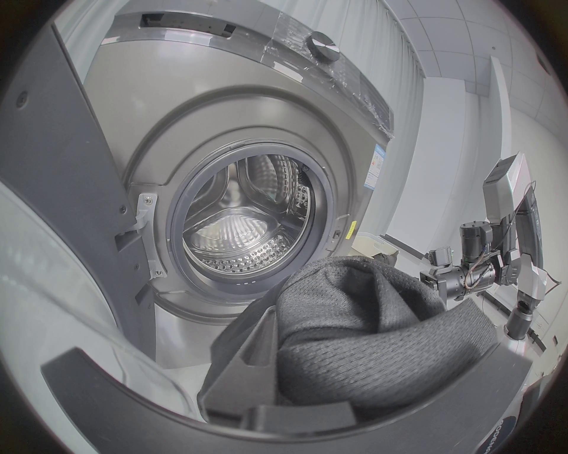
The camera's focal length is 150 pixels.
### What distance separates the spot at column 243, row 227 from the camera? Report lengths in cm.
About 56.2 cm.

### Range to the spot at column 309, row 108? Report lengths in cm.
About 20.0 cm.

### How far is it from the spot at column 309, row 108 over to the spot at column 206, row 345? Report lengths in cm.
About 54.8 cm.

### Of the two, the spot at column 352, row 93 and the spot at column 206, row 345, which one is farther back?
The spot at column 206, row 345.

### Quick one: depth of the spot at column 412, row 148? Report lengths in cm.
About 162.6 cm.

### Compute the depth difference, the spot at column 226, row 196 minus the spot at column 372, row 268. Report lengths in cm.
About 39.9 cm.

